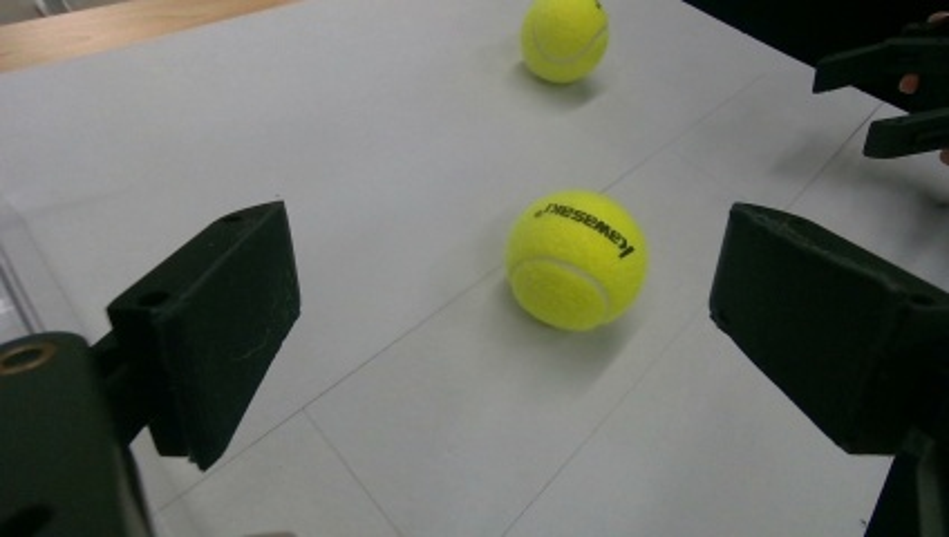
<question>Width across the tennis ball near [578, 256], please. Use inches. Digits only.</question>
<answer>2.4</answer>
